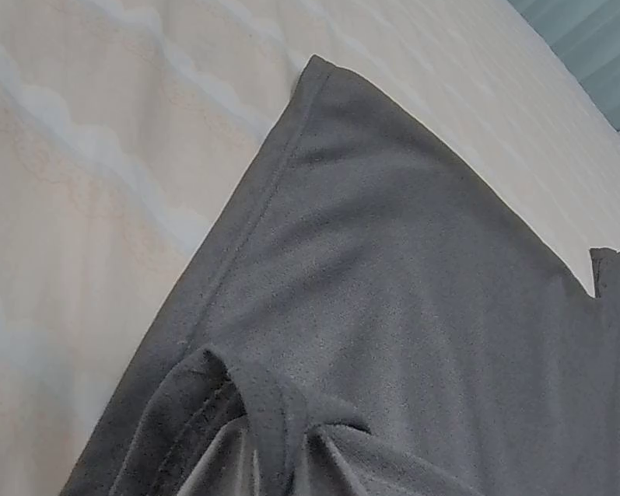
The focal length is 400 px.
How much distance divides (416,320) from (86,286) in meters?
0.15

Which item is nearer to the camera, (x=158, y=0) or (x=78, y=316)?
(x=78, y=316)

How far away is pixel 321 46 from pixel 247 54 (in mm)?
74

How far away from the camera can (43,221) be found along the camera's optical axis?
0.398 ft

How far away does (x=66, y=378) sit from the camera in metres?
0.11

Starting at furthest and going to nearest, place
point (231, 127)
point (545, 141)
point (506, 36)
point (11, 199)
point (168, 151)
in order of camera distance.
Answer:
1. point (506, 36)
2. point (545, 141)
3. point (231, 127)
4. point (168, 151)
5. point (11, 199)

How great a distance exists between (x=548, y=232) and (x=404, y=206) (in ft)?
0.76

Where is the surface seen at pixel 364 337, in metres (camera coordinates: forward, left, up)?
(0.177, -0.024, -0.039)

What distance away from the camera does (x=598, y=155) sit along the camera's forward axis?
752 millimetres

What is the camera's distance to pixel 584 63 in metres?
1.34

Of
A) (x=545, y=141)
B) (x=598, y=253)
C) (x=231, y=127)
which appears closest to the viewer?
(x=231, y=127)

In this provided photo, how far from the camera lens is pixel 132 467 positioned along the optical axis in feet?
0.32

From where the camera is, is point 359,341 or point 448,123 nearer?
point 359,341

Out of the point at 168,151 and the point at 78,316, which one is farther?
the point at 168,151

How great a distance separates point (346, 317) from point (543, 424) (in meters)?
0.17

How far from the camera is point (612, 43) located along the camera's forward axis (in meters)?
1.24

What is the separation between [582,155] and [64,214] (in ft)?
2.58

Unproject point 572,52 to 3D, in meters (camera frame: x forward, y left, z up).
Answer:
(1.329, -1.043, 0.739)

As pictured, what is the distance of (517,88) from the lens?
548mm

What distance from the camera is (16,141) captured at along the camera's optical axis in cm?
12.4

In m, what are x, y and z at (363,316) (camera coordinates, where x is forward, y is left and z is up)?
(0.182, -0.024, -0.031)

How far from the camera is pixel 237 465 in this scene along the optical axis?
72 mm

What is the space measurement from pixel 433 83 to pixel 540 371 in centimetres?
26.3
